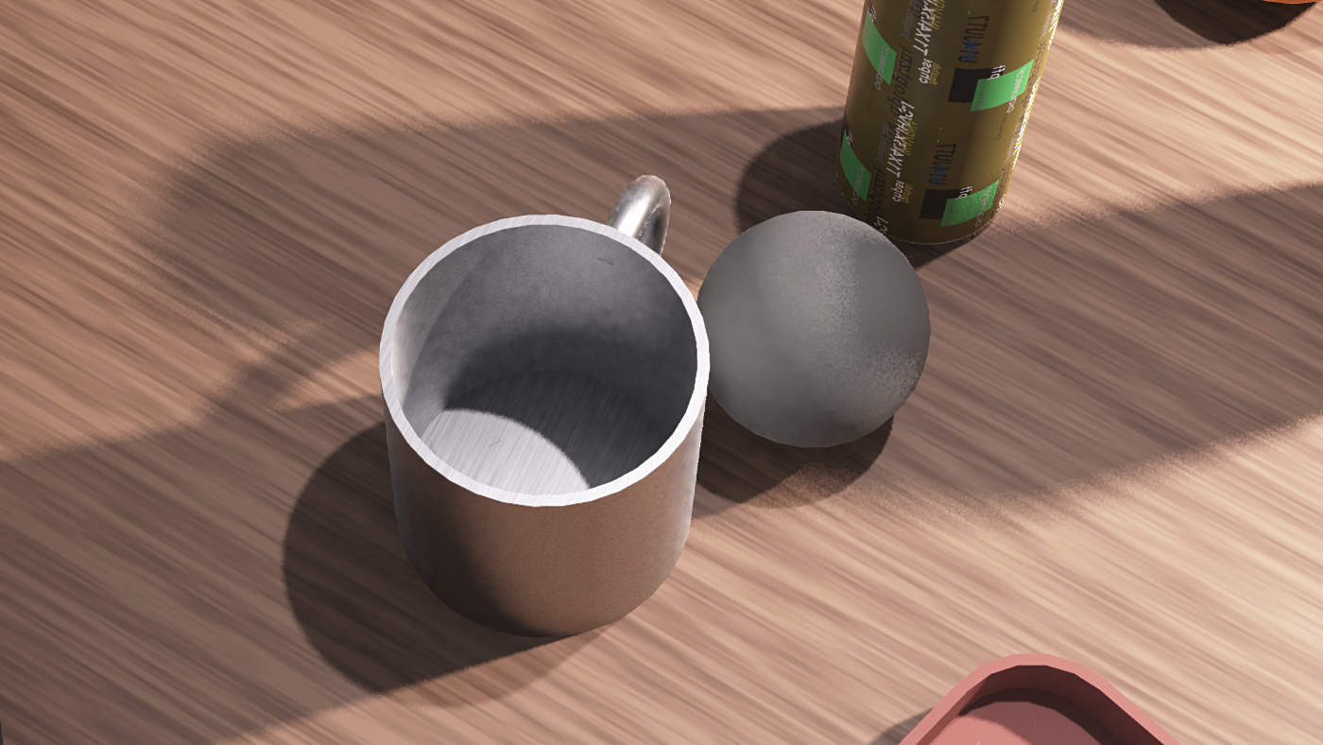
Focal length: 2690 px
Query: How far into the scene is the ball at <814, 329>, counting from the camera?
a: 121 centimeters
b: 72 centimeters
Result: b: 72 centimeters
Query: How far apart are the spot at <1271, 407> and the ball at <814, 329> in real space, point to point?
a: 28 centimeters
b: 15 centimeters
Result: b: 15 centimeters
Query: In the actual world, the spot at <893, 157> is how far from the mug at <546, 410>?
a: 12 centimeters
b: 22 centimeters
Result: a: 12 centimeters
Query: How far apart are the spot at <534, 438> and the spot at <410, 437> in real space, point to point?
a: 10 centimeters
b: 5 centimeters
Result: a: 10 centimeters
Query: Checking: how far is the mug at <546, 410> from my camera right now?
a: 247 centimeters
b: 138 centimeters
c: 440 centimeters
d: 78 centimeters
Result: d: 78 centimeters
Query: What is the true 3D distance from the spot at <562, 253> to the spot at <604, 623>?
a: 20 centimeters
b: 3 centimeters
c: 5 centimeters
d: 11 centimeters
Result: d: 11 centimeters
